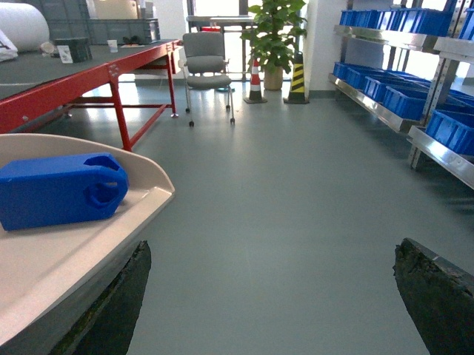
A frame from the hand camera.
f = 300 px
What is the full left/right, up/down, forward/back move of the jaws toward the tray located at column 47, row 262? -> 15.4 cm left, then 8.9 cm down, then 8.0 cm forward
